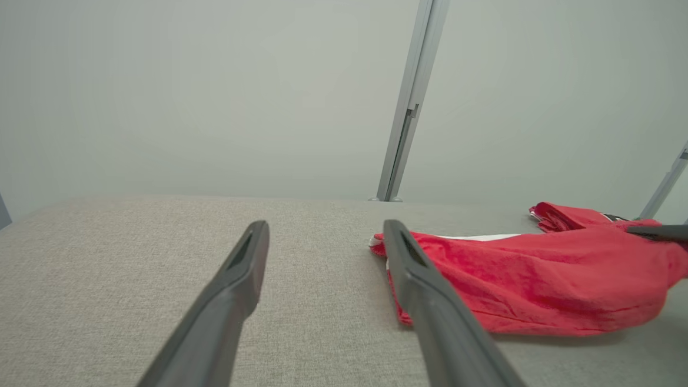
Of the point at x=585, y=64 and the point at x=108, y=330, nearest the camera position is the point at x=108, y=330.
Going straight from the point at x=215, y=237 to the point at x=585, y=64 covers 0.989 m.
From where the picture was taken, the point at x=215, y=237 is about 0.335 m away.
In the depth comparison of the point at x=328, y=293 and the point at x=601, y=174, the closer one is the point at x=328, y=293.
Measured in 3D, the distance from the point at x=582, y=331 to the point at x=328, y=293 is 0.224 m.
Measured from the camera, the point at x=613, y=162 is 0.939 m away.
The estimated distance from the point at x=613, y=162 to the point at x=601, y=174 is 0.051 m.
